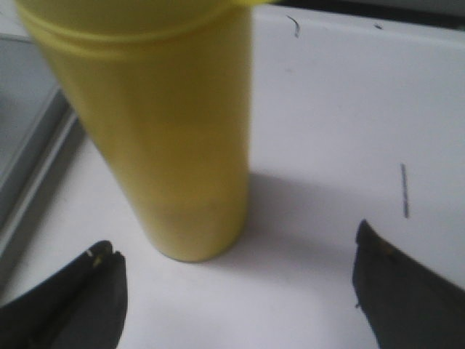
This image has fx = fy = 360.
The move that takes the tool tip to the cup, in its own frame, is 22 millimeters left, 61 millimeters up and 9 millimeters back.
